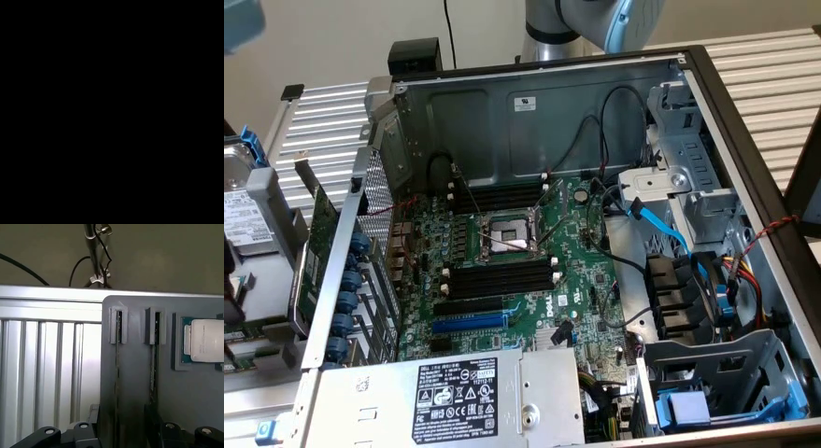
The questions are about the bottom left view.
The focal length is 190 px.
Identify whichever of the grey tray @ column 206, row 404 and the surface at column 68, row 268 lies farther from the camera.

The surface at column 68, row 268, I'd say.

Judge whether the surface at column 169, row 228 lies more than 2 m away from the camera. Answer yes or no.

no

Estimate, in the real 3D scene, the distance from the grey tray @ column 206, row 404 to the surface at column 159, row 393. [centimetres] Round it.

roughly 5 cm

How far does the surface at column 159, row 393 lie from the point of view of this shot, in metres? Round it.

Its depth is about 0.20 m.

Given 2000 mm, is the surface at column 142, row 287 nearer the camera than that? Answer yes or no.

yes

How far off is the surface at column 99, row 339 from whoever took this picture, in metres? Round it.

0.21 m or so.

